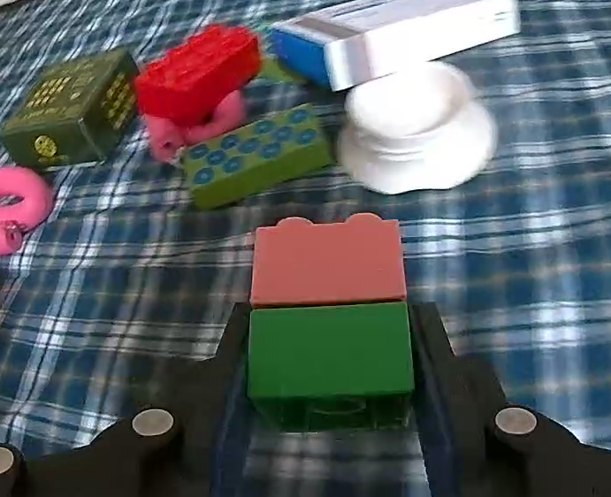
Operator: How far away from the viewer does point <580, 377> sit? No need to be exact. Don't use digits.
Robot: one hundred forty-five millimetres
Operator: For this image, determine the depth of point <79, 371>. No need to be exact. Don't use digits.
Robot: one hundred ninety-three millimetres
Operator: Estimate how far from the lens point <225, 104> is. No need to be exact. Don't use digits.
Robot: two hundred forty-six millimetres
